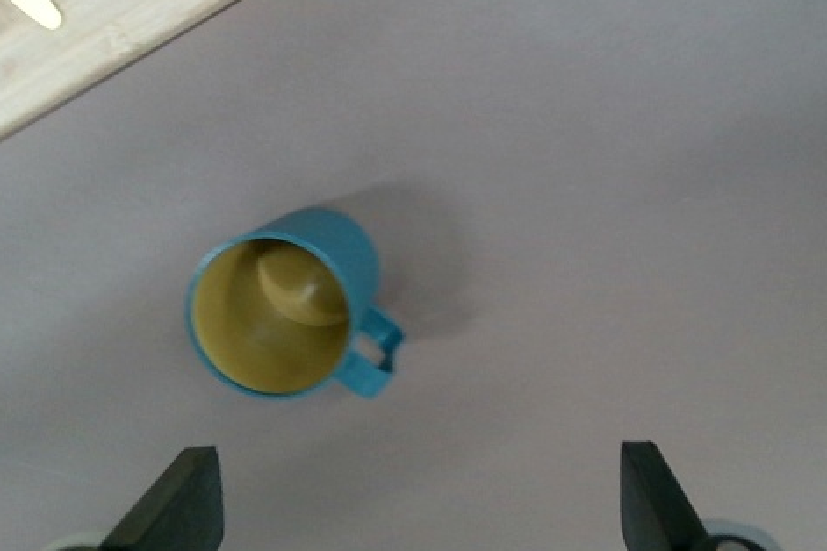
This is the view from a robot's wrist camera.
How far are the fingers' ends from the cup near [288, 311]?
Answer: About 26.8 centimeters straight-line.
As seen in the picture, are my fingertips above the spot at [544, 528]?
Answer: Yes.
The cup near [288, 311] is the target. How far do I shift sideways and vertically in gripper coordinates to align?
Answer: Move the gripper 9.5 centimeters left and 3.2 centimeters down.
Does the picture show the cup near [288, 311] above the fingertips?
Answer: Yes.
